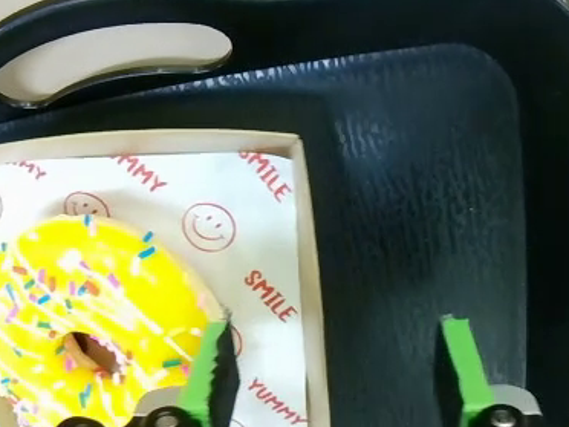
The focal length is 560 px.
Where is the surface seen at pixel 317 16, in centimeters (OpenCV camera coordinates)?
(0.8, -5.3, 14.3)

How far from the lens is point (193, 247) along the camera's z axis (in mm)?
179

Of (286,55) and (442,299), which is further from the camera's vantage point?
(442,299)

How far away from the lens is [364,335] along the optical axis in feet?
0.622

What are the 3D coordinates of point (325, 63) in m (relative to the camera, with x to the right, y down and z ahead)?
(0.012, -0.045, 0.161)

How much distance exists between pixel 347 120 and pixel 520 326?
0.312ft

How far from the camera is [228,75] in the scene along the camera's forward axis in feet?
0.547

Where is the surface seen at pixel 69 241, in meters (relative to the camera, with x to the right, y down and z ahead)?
(-0.065, 0.009, 0.160)

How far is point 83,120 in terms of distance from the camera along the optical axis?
0.179 meters

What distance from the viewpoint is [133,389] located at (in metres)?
0.167

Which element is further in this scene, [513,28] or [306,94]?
[306,94]

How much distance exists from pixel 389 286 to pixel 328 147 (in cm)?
5.1

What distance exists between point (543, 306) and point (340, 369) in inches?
2.97

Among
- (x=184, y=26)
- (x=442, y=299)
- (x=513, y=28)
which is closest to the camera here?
(x=513, y=28)

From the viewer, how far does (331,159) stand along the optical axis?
171mm

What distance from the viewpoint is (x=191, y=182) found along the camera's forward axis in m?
0.173

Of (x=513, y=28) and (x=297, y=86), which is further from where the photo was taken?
(x=297, y=86)

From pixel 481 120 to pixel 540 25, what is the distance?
1.43 inches

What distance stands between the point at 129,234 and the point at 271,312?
54mm

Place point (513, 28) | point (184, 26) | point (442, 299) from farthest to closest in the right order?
point (442, 299) > point (184, 26) > point (513, 28)

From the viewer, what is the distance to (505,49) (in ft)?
0.485

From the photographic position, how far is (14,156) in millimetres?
182

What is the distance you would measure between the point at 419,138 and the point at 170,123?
7.9 centimetres
